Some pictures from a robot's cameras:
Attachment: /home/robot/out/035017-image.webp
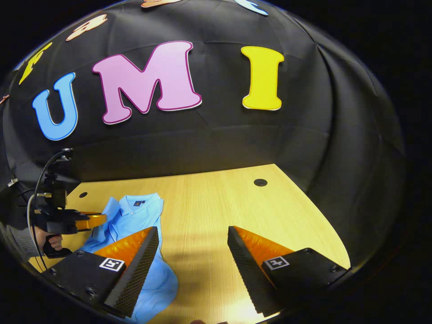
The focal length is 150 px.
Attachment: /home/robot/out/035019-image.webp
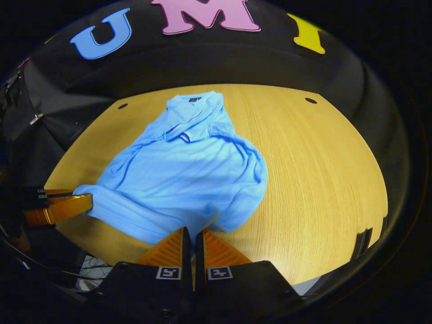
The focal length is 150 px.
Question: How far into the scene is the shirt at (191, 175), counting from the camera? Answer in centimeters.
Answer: Depth: 24 cm.

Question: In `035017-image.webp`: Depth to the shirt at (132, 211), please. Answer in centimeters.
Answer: Its depth is about 41 cm.

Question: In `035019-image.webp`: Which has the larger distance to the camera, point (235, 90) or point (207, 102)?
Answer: Point (235, 90) is further away.

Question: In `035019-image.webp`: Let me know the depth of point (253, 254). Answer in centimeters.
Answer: 15 cm, roughly.

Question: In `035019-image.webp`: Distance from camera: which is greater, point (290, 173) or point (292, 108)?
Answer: Point (292, 108) is more distant.

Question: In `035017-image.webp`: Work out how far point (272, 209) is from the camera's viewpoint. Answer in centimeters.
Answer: Close to 39 cm.

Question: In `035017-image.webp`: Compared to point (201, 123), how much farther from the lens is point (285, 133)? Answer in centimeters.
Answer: Just about 8 cm.

